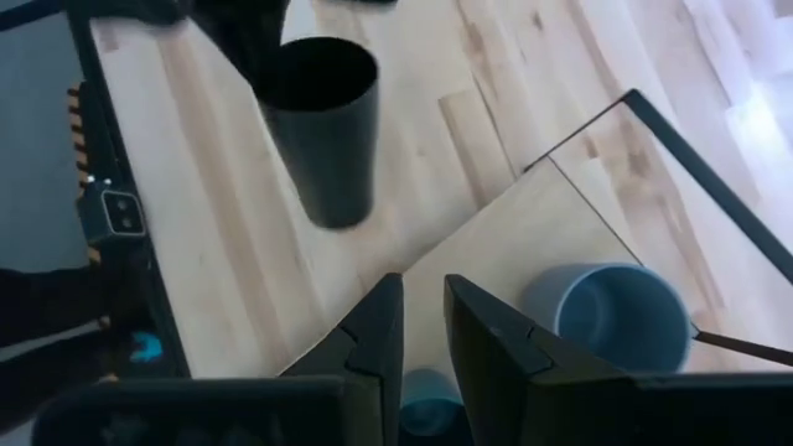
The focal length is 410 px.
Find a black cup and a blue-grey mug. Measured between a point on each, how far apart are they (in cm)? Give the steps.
Black cup: at (315, 87), depth ≈ 26.9 cm
Blue-grey mug: at (610, 307), depth ≈ 32.4 cm
Difference across the image ≈ 27.7 cm
Depth difference = 32.4 - 26.9 = 5.5 cm
Distance = √(difference across the image² + depth difference²) = √(27.7² + 5.5²) = 28.2 cm
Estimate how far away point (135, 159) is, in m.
0.412
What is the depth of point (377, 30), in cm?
42.0
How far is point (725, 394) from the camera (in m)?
0.036
